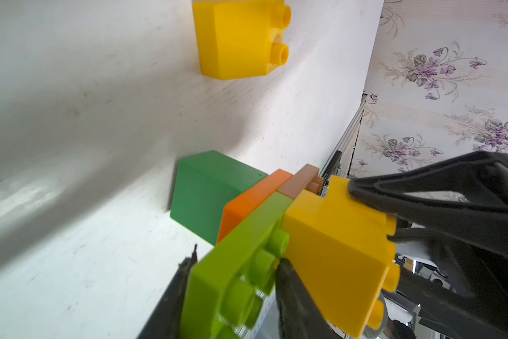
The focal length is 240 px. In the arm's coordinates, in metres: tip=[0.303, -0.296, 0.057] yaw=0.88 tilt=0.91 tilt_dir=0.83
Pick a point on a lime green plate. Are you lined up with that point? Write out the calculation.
Lime green plate: pixel (231, 280)
Going straight down, the gripper lands at: (154, 207)
Error right in the image ≈ -0.016 m (measured in the arm's xy plane; from this camera angle, the point appears right of the landing spot)
Error up in the image ≈ 0.026 m (measured in the arm's xy plane; from this camera angle, the point appears below the landing spot)
Image right, in the arm's axes = (cos(yaw), sin(yaw)) = (cos(0.88), sin(0.88)) = (0.637, 0.771)
Image up, in the arm's axes = (-sin(yaw), cos(yaw)) = (-0.771, 0.637)
Move = error right × image right + error up × image up = -0.016 × (0.637, 0.771) + 0.026 × (-0.771, 0.637) = (-0.030, 0.004) m
Target = tip + move = (0.303, -0.296) + (-0.030, 0.004) = (0.273, -0.292) m
Distance to move = √((-0.030)² + 0.004²) = 0.030 m
Lined up (within 0.02 m)? 0.030 ≥ 0.02, so no
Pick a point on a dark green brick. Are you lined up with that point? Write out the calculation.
Dark green brick: pixel (212, 193)
Going straight down, the gripper lands at: (154, 207)
Error right in the image ≈ 0.020 m
Error up in the image ≈ 0.005 m
Image right, in the arm's axes = (cos(yaw), sin(yaw)) = (cos(0.88), sin(0.88)) = (0.637, 0.771)
Image up, in the arm's axes = (-sin(yaw), cos(yaw)) = (-0.771, 0.637)
Move = error right × image right + error up × image up = 0.020 × (0.637, 0.771) + 0.005 × (-0.771, 0.637) = (0.009, 0.019) m
Target = tip + move = (0.303, -0.296) + (0.009, 0.019) = (0.312, -0.277) m
Distance to move = √(0.009² + 0.019²) = 0.021 m
Lined up (within 0.02 m)? 0.021 ≥ 0.02, so no
